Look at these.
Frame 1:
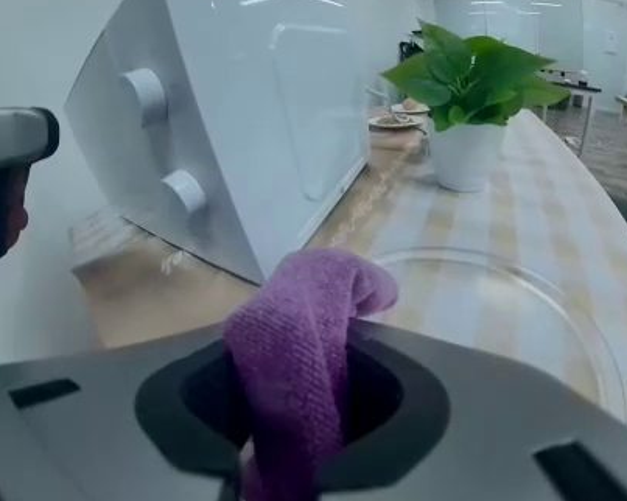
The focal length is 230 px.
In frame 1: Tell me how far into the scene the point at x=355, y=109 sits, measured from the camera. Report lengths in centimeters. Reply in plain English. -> Depth: 27.9 cm.
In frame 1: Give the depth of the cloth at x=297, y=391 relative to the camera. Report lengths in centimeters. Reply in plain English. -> Depth: 7.0 cm.
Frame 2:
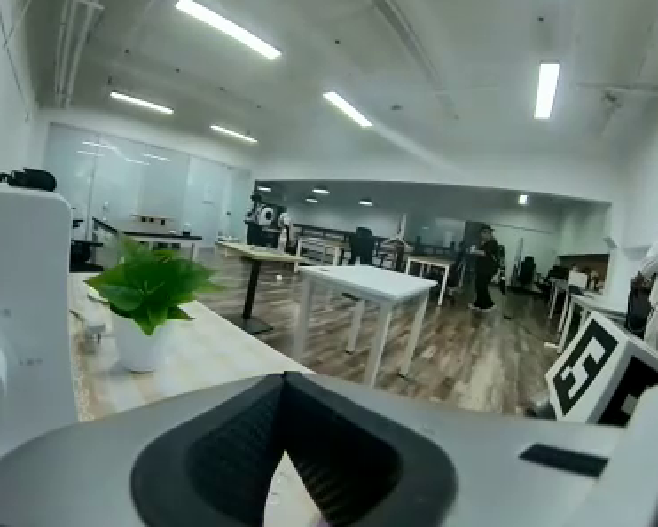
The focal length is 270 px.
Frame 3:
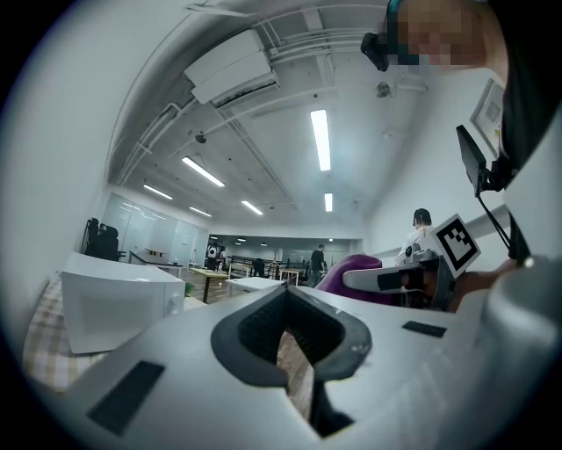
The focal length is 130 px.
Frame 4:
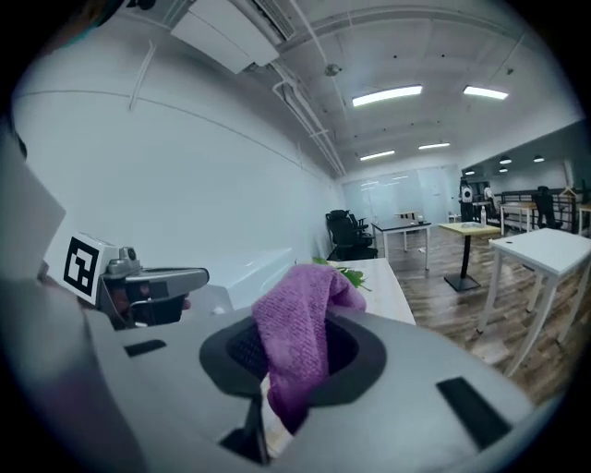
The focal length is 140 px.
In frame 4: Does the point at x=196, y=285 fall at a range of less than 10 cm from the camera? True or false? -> false
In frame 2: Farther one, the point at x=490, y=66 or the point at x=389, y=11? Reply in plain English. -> The point at x=490, y=66, by depth.
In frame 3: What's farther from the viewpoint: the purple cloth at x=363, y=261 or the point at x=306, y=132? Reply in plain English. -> The more distant is the point at x=306, y=132.
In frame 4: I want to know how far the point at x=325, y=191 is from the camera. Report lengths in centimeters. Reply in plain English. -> 398.7 cm from the camera.
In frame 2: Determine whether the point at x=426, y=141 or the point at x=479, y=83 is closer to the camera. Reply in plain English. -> It's the point at x=479, y=83.
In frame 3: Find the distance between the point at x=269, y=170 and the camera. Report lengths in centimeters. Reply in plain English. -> 337.1 cm from the camera.
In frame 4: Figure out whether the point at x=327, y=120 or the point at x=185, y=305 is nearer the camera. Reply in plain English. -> Should be the point at x=185, y=305.
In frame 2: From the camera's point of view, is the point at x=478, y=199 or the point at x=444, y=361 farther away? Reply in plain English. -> That would be the point at x=478, y=199.
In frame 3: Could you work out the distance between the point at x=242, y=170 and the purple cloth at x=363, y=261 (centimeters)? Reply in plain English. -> Roughly 420.7 cm in a straight line.
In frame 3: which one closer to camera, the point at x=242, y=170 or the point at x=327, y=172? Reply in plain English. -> It looks like the point at x=327, y=172 is nearer.
